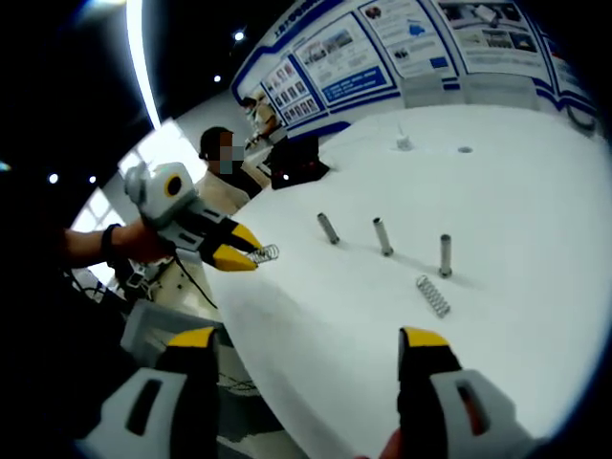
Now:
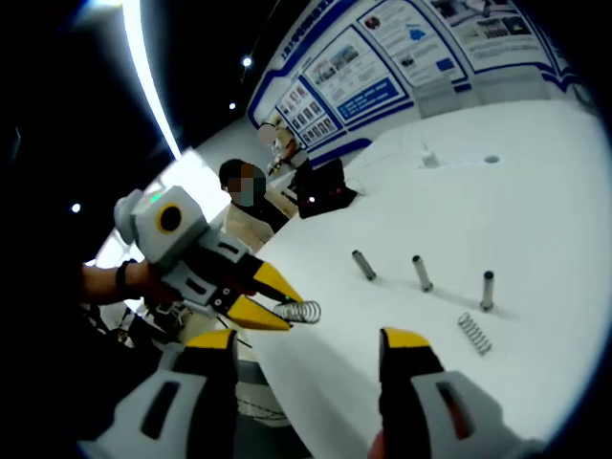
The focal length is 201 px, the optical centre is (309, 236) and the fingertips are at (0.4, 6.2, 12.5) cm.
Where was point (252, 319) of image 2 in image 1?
[230, 259]
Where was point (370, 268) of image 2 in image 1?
[334, 232]
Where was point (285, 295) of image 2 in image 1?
[254, 245]
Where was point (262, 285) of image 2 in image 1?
[237, 238]
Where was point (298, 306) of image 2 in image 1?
[262, 251]
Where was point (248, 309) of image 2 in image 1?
[227, 252]
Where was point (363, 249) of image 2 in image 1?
[328, 213]
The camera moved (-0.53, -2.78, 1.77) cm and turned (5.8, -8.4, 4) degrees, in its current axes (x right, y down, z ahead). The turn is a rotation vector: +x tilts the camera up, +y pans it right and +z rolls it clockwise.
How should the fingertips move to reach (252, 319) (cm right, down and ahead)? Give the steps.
Same point in image 1: (230, 259)
Lens distortion: too large to triangulate
Depth by eye ≈ 13.6 cm
Right of the camera ≈ -4.2 cm
Down from the camera ≈ 6.2 cm
From the fingertips = (right, down, depth) - fingertips = (-4.2, 6.2, 13.6) - (0.4, 6.2, 12.5) = (-4.6, 0.0, 1.1) cm
Between the fingers? maybe
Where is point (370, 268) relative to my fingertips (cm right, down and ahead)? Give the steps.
Same point in image 1: (334, 232)
Lens distortion: too large to triangulate
Depth by eye ≈ 29.3 cm
Right of the camera ≈ 9.3 cm
Down from the camera ≈ 4.8 cm
From the fingertips = (right, down, depth) - fingertips = (9.3, 4.8, 29.3) - (0.4, 6.2, 12.5) = (8.9, -1.4, 16.8) cm
Between the fingers? no
